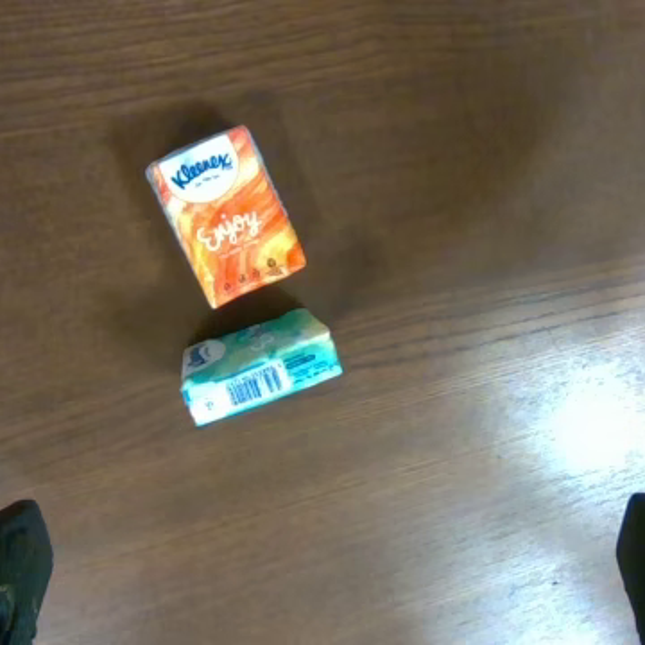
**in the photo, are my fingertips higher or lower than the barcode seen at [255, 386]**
lower

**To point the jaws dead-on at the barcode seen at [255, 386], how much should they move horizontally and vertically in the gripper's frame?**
left: 3.8 cm, down: 7.5 cm

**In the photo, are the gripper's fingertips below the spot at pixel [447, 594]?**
no

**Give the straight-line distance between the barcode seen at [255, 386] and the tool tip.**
18.2 cm

